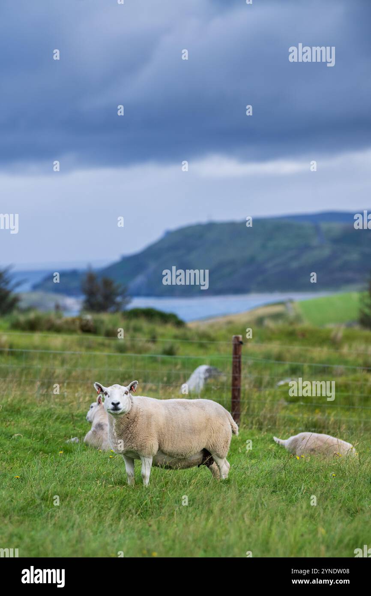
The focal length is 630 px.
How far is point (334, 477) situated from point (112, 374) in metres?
8.61

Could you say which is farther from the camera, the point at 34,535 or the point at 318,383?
the point at 318,383

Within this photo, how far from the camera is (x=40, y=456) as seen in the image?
8.22 m

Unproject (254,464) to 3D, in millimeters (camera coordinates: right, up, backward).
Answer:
(929, -2243, -8453)

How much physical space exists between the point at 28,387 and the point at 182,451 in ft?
20.1

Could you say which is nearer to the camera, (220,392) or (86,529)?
(86,529)

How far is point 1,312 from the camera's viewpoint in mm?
36500

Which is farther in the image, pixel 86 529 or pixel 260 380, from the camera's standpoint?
pixel 260 380

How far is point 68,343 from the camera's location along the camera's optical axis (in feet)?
68.3

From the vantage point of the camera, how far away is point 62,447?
29.1ft

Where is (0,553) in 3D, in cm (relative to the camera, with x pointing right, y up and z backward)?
(-158, -217, -532)

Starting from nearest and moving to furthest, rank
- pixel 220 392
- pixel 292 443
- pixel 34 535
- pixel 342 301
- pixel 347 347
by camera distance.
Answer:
pixel 34 535, pixel 292 443, pixel 220 392, pixel 347 347, pixel 342 301

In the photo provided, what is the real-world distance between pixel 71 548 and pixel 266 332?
23.4m

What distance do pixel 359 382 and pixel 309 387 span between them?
5.02 feet

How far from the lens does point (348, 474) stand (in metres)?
7.80

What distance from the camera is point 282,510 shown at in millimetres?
6316

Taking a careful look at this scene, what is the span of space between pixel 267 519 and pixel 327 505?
43.0 inches

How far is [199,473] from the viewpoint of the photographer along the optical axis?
7715mm

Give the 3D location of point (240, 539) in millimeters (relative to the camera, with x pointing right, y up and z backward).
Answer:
(485, -2110, -5469)

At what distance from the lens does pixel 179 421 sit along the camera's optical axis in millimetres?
7223

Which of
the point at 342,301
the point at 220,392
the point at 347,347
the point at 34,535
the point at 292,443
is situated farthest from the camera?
the point at 342,301
